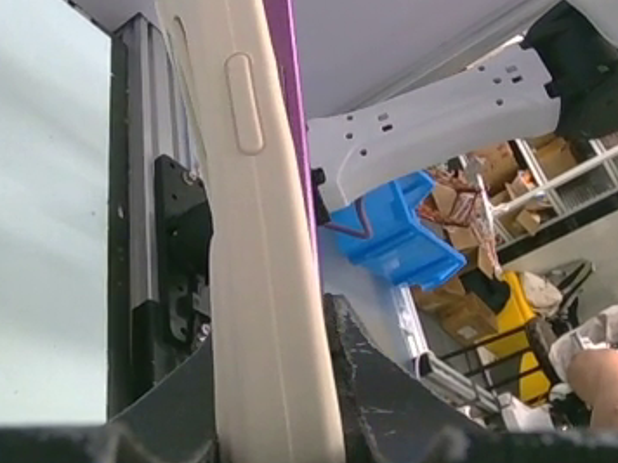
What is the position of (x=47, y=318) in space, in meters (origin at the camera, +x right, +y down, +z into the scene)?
(-0.170, 0.056, 0.438)

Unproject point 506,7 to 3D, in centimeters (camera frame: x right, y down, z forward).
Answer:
(25.3, -28.8, 86.6)

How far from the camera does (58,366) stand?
1.397 feet

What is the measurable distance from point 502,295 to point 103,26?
3754mm

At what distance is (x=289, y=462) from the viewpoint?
72mm

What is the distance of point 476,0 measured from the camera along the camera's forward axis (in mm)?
846

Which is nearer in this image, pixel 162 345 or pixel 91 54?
pixel 162 345

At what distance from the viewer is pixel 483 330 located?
415.4 centimetres

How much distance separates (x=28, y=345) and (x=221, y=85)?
1.221 ft

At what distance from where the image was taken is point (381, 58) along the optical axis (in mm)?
887

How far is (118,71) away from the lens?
682 millimetres

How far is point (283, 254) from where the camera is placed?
0.267 feet

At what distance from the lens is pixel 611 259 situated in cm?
436.3

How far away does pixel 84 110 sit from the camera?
590 millimetres

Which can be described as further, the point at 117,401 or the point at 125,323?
the point at 125,323

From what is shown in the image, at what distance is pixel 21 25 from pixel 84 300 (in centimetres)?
26.2

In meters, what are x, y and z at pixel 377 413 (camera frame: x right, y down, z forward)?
(0.008, 0.022, 0.081)

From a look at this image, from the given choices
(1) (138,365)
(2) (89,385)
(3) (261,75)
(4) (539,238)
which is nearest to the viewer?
(3) (261,75)

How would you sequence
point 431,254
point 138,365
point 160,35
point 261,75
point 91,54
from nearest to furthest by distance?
point 261,75
point 138,365
point 91,54
point 160,35
point 431,254

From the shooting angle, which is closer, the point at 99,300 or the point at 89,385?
the point at 89,385

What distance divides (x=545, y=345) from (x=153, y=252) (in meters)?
2.745

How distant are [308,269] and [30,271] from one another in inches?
16.03

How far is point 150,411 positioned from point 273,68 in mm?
47
